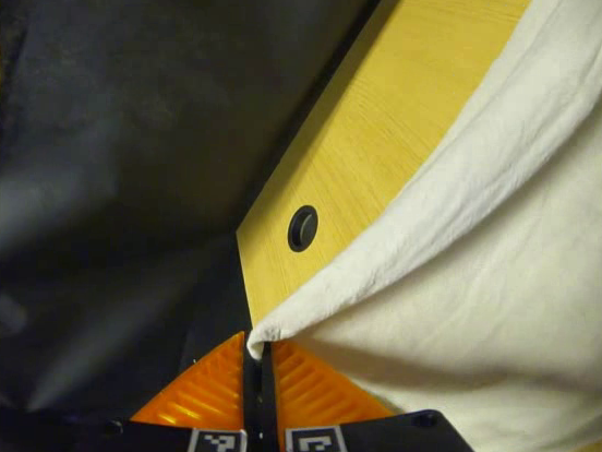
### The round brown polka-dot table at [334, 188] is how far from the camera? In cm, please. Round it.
I'd need a view that shows the round brown polka-dot table, and this one doesn't.

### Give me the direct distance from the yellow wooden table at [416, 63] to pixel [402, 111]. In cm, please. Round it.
Measured point to point, the yellow wooden table at [416, 63] and pixel [402, 111] are 6cm apart.

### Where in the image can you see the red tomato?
I can't answer that: there isn't a red tomato in the photo.

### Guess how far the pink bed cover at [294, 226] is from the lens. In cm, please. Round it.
This photo doesn't show any pink bed cover.

